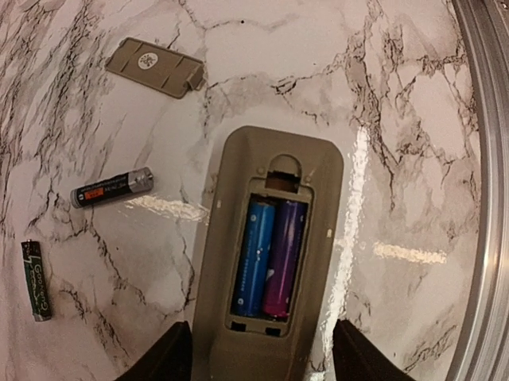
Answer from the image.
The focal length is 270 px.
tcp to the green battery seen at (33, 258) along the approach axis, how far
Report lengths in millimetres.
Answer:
15mm
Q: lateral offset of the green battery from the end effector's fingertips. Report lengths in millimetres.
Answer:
117mm to the left
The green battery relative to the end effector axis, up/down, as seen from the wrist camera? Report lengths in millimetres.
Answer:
16mm up
